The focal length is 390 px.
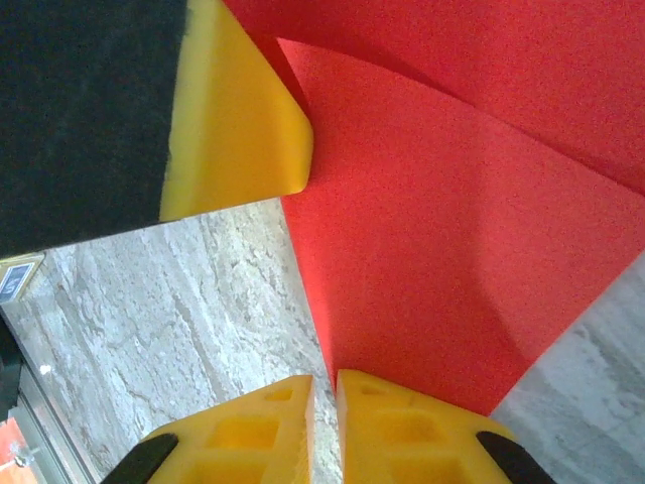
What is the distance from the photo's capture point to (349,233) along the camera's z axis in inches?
3.36

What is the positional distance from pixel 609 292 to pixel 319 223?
55 millimetres

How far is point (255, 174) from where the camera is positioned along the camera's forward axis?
0.229ft

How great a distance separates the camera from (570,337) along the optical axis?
0.214 feet

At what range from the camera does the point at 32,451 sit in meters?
0.251

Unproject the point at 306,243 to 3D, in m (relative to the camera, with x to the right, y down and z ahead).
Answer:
(-0.004, 0.000, 0.093)

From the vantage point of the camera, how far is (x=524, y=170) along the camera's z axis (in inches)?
2.52

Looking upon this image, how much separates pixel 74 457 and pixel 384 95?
24.8cm

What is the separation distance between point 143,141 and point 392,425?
0.204 feet

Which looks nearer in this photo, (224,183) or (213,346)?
(224,183)

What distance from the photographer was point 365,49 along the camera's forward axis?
3.08 inches

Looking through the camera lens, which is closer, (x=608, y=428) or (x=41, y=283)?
(x=608, y=428)

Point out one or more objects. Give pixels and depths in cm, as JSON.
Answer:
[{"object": "sheet", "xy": [443, 232], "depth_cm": 7.4}]

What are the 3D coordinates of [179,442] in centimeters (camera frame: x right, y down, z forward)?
(-2.3, 3.2, 6.2)

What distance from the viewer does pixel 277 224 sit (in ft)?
0.326

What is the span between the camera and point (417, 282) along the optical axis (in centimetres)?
7.8

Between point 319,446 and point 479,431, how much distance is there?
51 mm

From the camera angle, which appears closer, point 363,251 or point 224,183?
point 224,183
